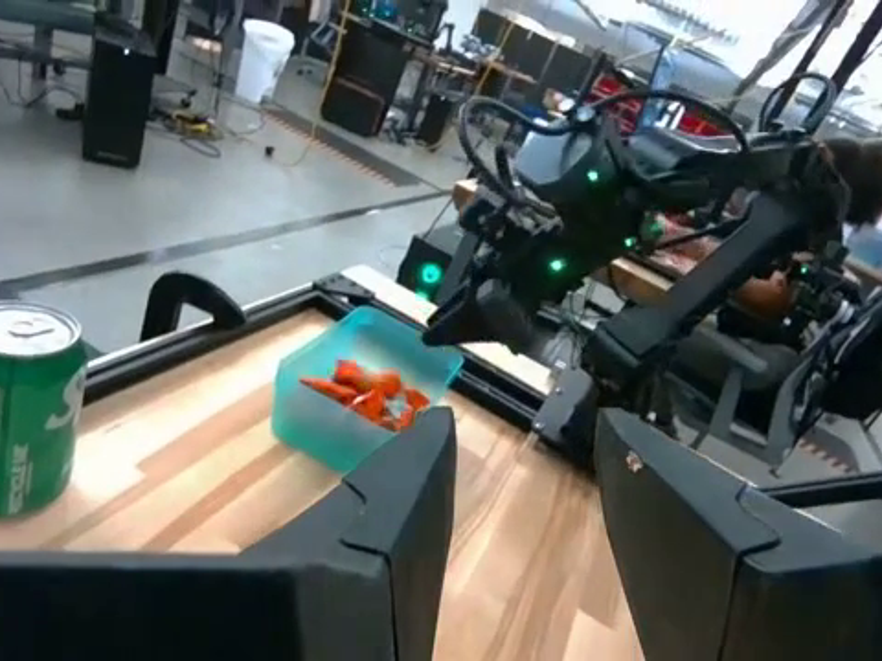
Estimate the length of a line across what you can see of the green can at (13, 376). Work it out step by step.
Actual size ≈ 13.0 cm
Edges: (4, 517), (18, 301)
Size in pixels = √((18 - 4)² + (517 - 301)²) = 216 px
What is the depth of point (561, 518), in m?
0.58
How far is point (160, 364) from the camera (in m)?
0.52
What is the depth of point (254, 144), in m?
4.26
